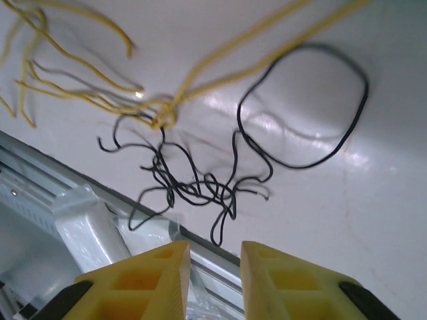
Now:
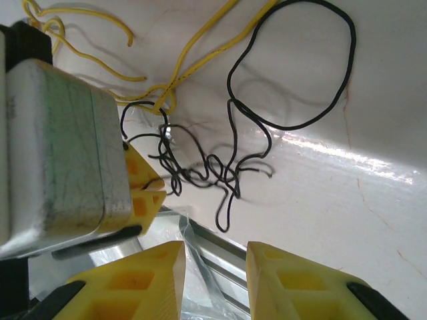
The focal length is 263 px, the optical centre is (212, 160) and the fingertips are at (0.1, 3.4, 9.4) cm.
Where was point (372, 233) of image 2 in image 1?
[353, 254]
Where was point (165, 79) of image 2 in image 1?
[165, 95]
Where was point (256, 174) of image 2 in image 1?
[253, 196]
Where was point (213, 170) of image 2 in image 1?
[209, 187]
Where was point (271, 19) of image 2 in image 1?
[286, 60]
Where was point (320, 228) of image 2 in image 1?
[307, 246]
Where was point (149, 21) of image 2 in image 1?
[154, 34]
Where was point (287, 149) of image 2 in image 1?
[287, 178]
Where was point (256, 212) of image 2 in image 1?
[249, 228]
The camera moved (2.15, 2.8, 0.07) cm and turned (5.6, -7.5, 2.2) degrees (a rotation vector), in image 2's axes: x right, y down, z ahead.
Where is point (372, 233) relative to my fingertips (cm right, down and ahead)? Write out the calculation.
Match in image 1: (353, 254)
Lens distortion: small
Without the rotation = (353, 254) rotated by (-5.6, 7.5, -2.2) degrees = (413, 287)
Disparity in y = 287 − 233 = 54 px
Pixels from centre = 287 − 160 = 127 px
Depth = (focal length × move down − pixels from centre × move ahead) ÷ disparity = (263 × 2.8 − 127 × 0.07) ÷ 54 = (736.4 − 8.89) ÷ 54 = 727.51 ÷ 54 = 13.5 cm
Right of the camera = (x − centre x) × depth ÷ focal length = (372 − 212) × 13.5 ÷ 263 = 8.2 cm
Down from the camera = (y − centre y) × depth ÷ focal length = (233 − 160) × 13.5 ÷ 263 = 3.7 cm
From the fingertips = (right, down, depth) − fingertips = (8.2, 3.7, 13.5) − (0.1, 3.4, 9.4) = (8.1, 0.3, 4.1) cm
Between the fingers? no
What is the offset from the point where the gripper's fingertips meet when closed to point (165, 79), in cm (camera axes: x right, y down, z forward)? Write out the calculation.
Match in image 1: (165, 95)
Lens distortion: small
Without the rotation = (165, 95) rotated by (-5.6, 7.5, -2.2) degrees = (199, 124)
Disparity in y = 124 − 79 = 45 px
Pixels from centre = 124 − 160 = -36 px
Depth = (focal length × move down − pixels from centre × move ahead) ÷ disparity = (263 × 2.8 − (-36) × 0.07) ÷ 45 = (736.4 − (-2.52)) ÷ 45 = 738.92 ÷ 45 = 16.4 cm
Right of the camera = (x − centre x) × depth ÷ focal length = (165 − 212) × 16.4 ÷ 263 = -2.9 cm
Down from the camera = (y − centre y) × depth ÷ focal length = (79 − 160) × 16.4 ÷ 263 = -5.1 cm
From the fingertips = (right, down, depth) − fingertips = (-2.9, -5.1, 16.4) − (0.1, 3.4, 9.4) = (-3.0, -8.5, 7.0) cm
Between the fingers? no
